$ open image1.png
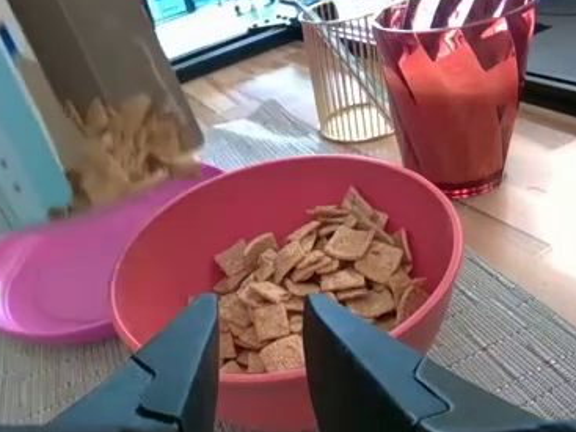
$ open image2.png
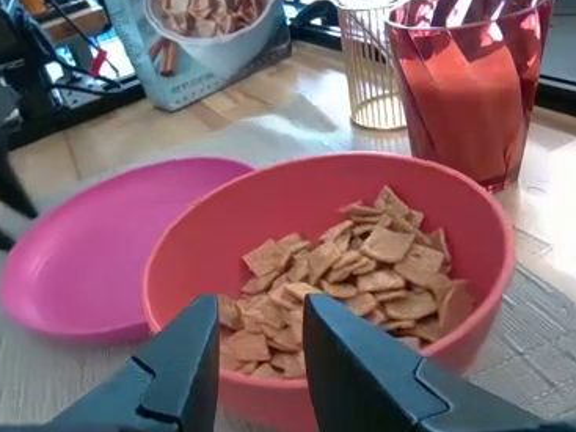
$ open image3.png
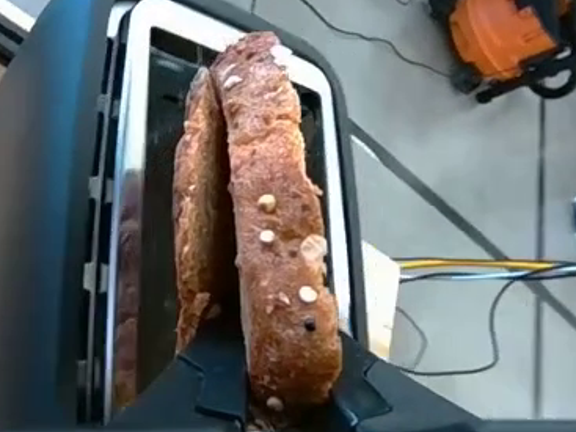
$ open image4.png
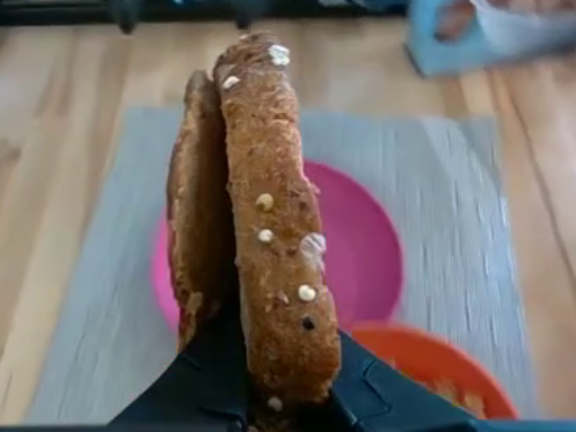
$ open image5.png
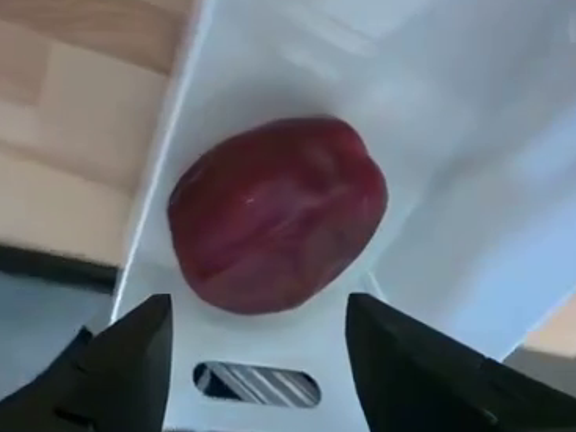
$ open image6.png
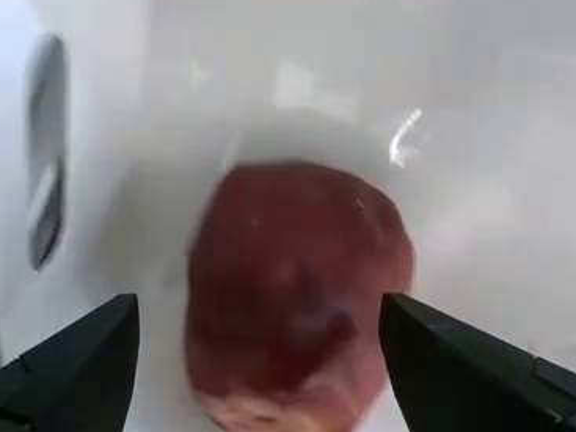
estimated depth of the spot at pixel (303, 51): 150 millimetres
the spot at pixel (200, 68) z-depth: 154 millimetres
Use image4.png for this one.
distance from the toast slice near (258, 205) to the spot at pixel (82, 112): 502 millimetres
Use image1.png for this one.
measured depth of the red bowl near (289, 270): 265 millimetres
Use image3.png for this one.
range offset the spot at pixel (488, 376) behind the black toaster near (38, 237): 2103 millimetres
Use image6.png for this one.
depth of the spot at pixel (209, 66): 153 millimetres
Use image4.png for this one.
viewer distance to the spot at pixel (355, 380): 69 millimetres
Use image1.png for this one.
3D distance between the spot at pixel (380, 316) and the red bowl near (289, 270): 51 millimetres
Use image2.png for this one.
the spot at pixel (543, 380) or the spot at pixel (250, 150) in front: the spot at pixel (543, 380)
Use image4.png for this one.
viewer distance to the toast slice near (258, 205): 83 millimetres
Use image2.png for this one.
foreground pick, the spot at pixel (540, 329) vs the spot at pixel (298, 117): the spot at pixel (540, 329)
